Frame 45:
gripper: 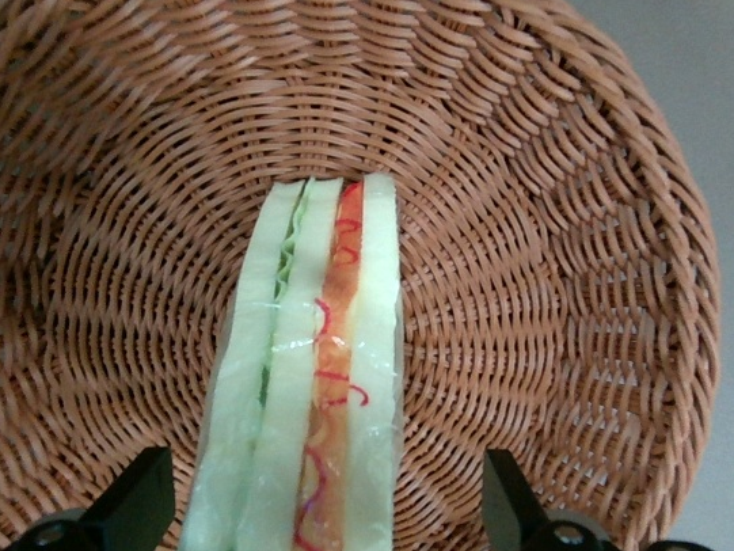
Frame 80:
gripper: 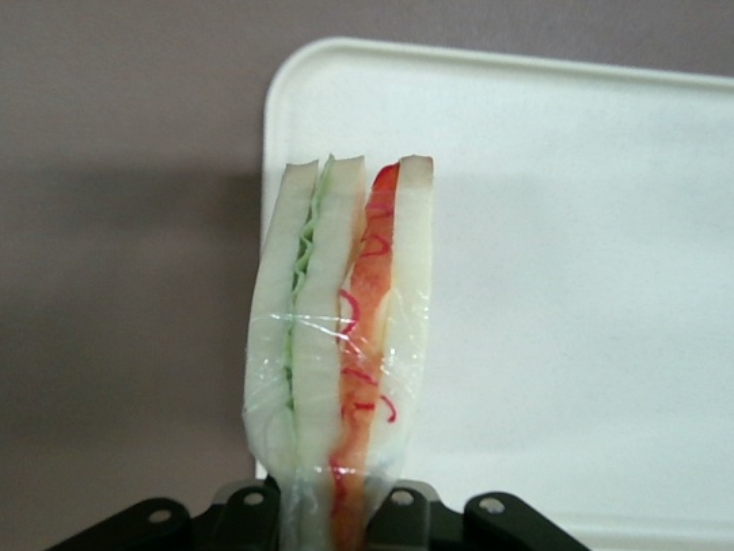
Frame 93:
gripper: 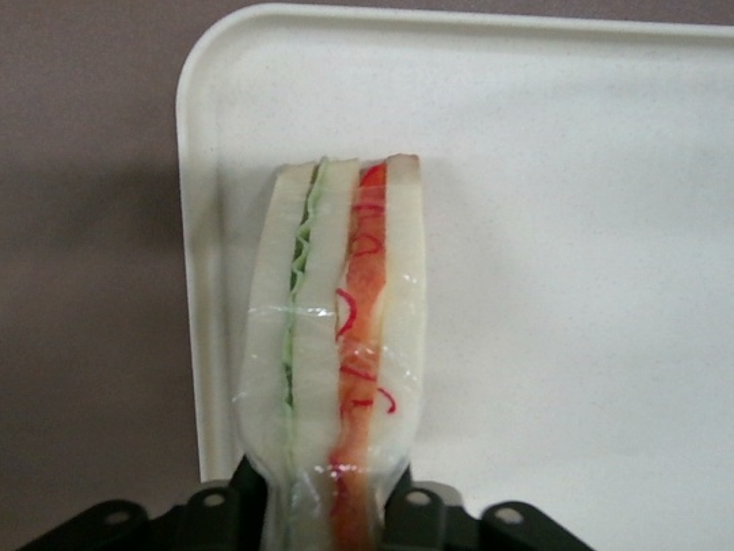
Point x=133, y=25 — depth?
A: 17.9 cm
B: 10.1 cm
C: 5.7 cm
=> A
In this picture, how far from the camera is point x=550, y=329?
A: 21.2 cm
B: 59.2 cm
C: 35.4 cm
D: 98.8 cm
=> A
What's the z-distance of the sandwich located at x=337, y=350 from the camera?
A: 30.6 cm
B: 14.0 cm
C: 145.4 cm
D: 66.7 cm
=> B
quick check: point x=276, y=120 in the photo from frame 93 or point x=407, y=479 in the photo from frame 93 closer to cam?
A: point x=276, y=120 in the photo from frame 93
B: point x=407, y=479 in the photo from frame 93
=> B
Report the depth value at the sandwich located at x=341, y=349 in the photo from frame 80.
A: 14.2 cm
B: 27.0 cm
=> A
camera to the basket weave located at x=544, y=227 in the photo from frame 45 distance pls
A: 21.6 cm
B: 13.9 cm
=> A
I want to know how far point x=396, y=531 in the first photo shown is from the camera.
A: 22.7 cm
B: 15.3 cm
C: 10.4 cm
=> A
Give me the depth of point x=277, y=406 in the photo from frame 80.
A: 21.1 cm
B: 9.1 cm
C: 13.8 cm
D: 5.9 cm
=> C
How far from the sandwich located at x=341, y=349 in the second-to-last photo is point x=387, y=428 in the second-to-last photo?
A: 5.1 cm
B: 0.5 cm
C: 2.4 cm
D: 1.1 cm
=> C
